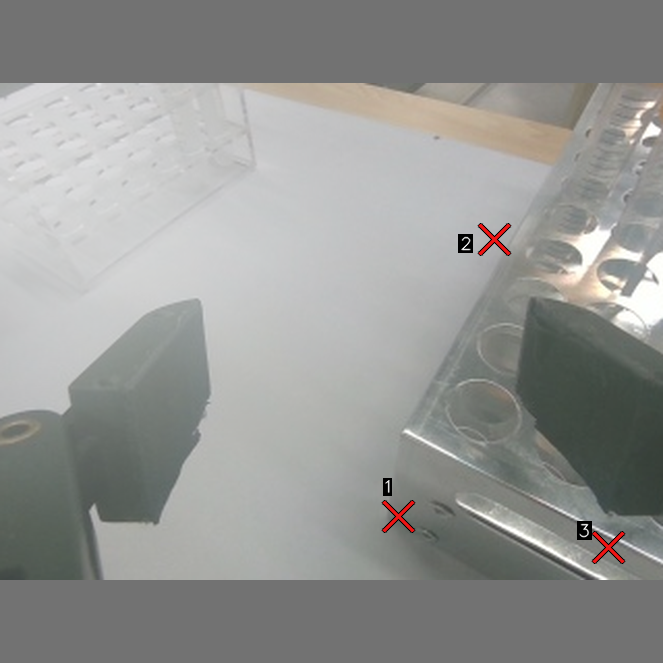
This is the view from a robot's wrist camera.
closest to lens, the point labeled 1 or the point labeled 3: The point labeled 3.
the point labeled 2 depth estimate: 27 centimeters.
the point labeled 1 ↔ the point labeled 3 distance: 8 centimeters.
